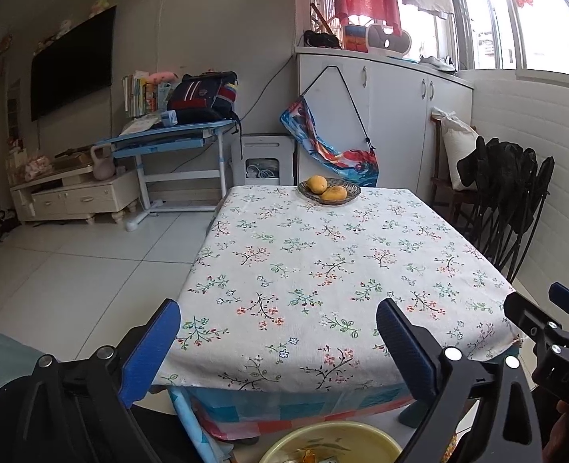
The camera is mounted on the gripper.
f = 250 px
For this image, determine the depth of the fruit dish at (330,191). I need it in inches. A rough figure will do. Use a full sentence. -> The fruit dish at (330,191) appears at a camera distance of 21in.
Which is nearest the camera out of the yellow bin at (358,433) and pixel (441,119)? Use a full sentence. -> Of the yellow bin at (358,433) and pixel (441,119), nearest the camera position is the yellow bin at (358,433).
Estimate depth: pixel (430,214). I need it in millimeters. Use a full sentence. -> The camera is separated from pixel (430,214) by 497mm.
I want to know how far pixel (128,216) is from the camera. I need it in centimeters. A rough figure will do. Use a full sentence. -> Pixel (128,216) lies at roughly 147cm from the camera.
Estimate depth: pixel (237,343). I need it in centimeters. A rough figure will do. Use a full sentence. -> Relative to the camera, pixel (237,343) sits at a depth of 22cm.
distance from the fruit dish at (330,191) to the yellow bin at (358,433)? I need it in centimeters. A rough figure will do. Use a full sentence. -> Between the fruit dish at (330,191) and the yellow bin at (358,433), the distance is 48cm.
